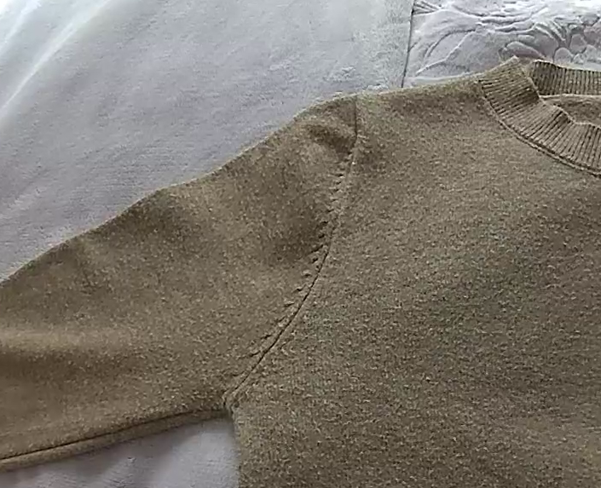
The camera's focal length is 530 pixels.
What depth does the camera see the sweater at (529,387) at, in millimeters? 230
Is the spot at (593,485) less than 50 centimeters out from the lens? Yep
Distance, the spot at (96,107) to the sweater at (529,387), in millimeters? 379
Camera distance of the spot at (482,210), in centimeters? 27.7
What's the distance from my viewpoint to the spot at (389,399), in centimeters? 25.1
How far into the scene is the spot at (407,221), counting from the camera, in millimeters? 292
